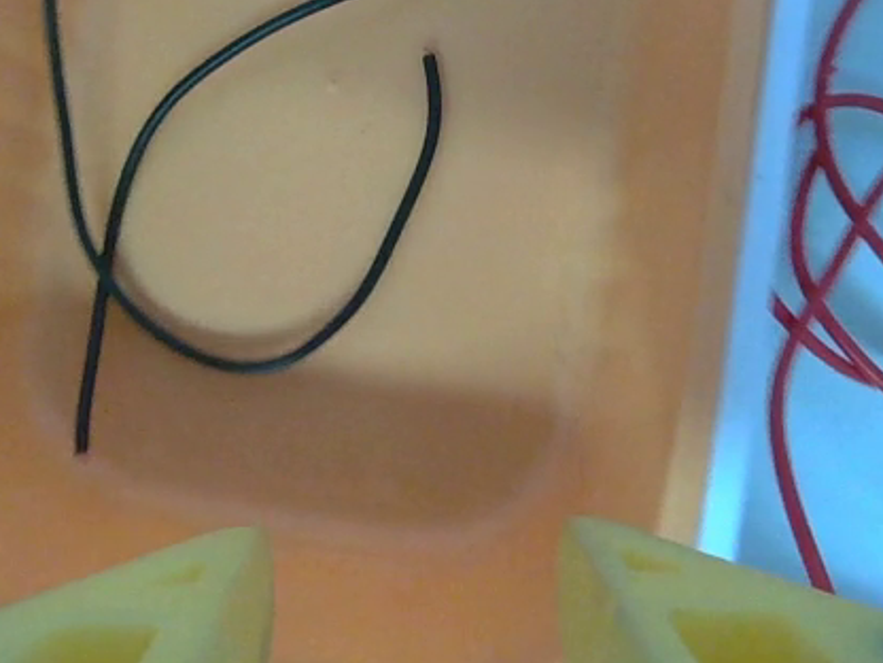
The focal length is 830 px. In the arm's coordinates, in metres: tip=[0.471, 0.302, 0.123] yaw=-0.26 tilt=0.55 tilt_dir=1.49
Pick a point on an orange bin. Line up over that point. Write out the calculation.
Orange bin: pixel (523, 381)
Where the gripper would land: (460, 440)
Gap right in the picture: about 0.015 m
Gap up in the picture: about 0.013 m
Picture right, in the arm's axes = (cos(yaw), sin(yaw)) = (cos(-0.26), sin(-0.26)) = (0.966, -0.257)
Picture up, in the arm's axes = (-sin(yaw), cos(yaw)) = (0.257, 0.966)
Move = gap right * picture right + gap up * picture up = 0.015 * (0.966, -0.257) + 0.013 * (0.257, 0.966) = (0.018, 0.009) m
New position = tip + move = (0.471, 0.302) + (0.018, 0.009) = (0.489, 0.311) m
Length of the move = sqrt(0.018^2 + 0.009^2) = 0.02012 m
Lined up already (within 0.02 m)? 0.02012 >= 0.02, so no
